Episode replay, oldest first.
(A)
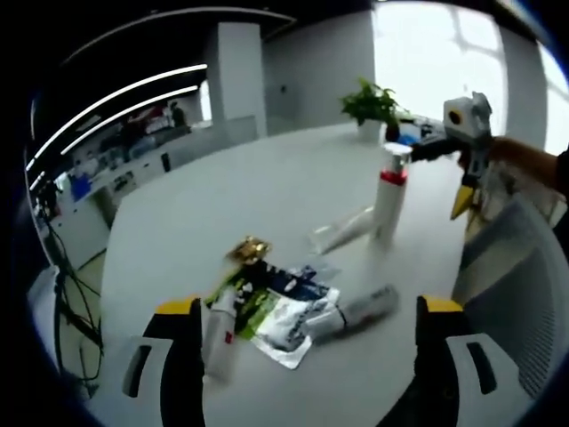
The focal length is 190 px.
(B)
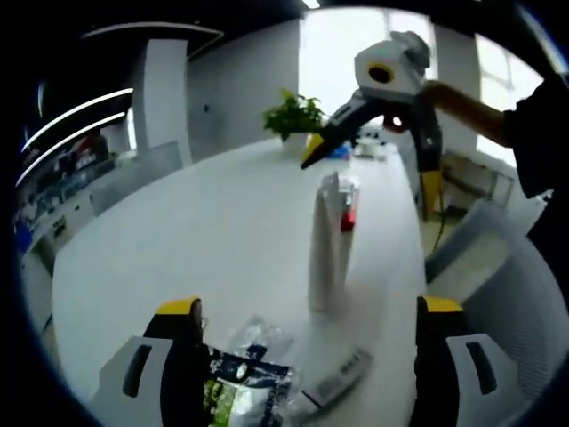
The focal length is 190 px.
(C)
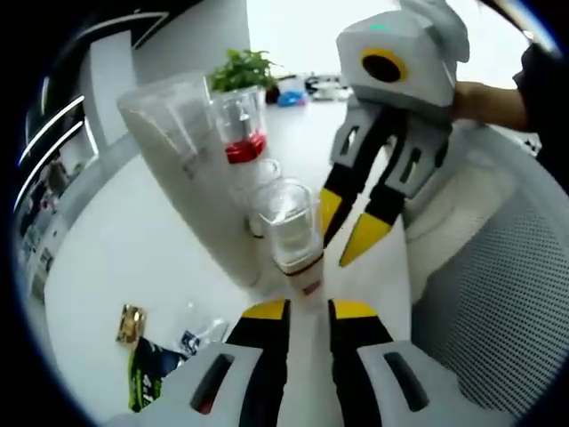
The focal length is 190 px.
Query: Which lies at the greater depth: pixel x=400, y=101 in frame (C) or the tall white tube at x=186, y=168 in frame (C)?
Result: My answer is pixel x=400, y=101 in frame (C).
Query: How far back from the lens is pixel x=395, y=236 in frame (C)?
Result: It's about 8 in away.
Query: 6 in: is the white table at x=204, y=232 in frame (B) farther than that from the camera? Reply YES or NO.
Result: YES.
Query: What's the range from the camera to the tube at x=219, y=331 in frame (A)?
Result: 7 in or so.
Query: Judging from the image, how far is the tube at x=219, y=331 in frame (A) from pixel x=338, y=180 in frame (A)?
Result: My estimate is 19 in.
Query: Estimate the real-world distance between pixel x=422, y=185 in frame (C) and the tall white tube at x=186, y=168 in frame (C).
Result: About 5 in, straight-line.
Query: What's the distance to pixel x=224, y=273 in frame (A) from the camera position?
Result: The camera is 11 in from pixel x=224, y=273 in frame (A).
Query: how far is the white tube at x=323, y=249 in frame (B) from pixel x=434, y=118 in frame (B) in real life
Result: It comes to 7 in.
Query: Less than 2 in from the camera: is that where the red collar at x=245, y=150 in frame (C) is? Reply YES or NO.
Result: NO.
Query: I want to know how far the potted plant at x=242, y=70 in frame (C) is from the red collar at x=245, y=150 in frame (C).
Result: 35 in or so.
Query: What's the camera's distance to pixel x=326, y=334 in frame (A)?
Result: 7 in from the camera.
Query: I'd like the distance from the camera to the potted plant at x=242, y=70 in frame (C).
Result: Roughly 26 in from the viewpoint.
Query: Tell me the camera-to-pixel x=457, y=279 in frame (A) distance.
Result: 9 in, roughly.
